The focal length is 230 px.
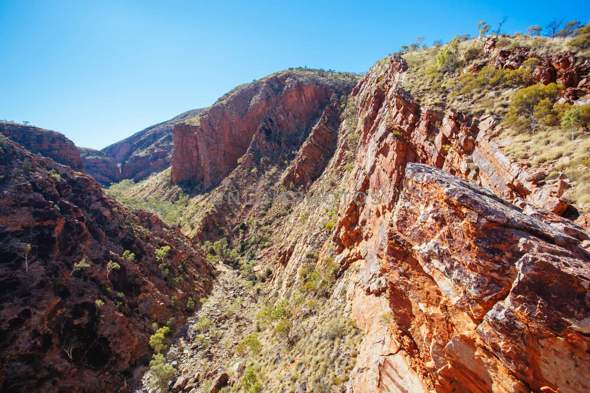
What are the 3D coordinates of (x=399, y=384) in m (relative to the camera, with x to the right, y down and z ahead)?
(4.45, 7.98, 9.67)

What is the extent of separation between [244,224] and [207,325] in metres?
24.1

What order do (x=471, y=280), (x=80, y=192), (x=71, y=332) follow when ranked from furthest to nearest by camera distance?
(x=80, y=192)
(x=71, y=332)
(x=471, y=280)

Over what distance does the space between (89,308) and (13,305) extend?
579 cm

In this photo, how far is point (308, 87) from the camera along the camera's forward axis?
7150cm

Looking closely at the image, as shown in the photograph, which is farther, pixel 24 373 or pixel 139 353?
pixel 139 353

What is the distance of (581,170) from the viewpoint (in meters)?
11.3

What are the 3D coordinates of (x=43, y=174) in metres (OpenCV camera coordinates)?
(-37.77, -3.27, 34.28)

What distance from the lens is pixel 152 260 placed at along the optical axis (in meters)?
36.2

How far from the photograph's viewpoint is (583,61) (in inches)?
645

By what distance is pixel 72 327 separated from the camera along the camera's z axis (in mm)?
23922

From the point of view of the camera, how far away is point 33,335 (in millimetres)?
21484

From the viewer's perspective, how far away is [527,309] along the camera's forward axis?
5.75 meters

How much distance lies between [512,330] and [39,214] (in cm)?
4419

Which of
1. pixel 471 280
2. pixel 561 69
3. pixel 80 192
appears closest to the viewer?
pixel 471 280

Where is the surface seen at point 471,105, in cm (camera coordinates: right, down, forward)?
(1563, -812, 2025)

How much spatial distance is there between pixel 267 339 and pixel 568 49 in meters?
37.4

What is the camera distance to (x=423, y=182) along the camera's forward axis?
914 cm

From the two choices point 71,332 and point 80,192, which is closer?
point 71,332

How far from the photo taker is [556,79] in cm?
1720

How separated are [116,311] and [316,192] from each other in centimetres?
3359

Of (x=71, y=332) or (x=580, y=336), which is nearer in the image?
(x=580, y=336)

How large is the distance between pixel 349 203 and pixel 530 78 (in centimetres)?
1852
